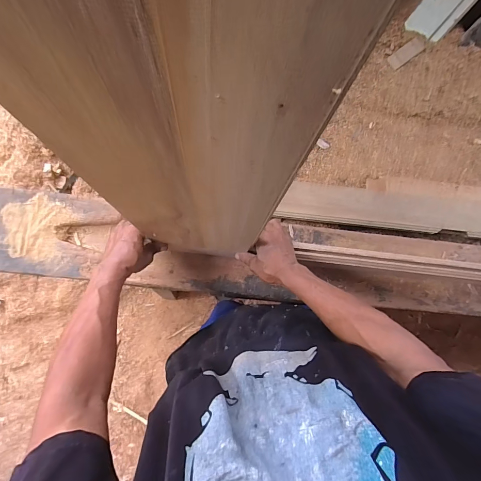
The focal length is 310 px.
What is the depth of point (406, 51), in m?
0.95
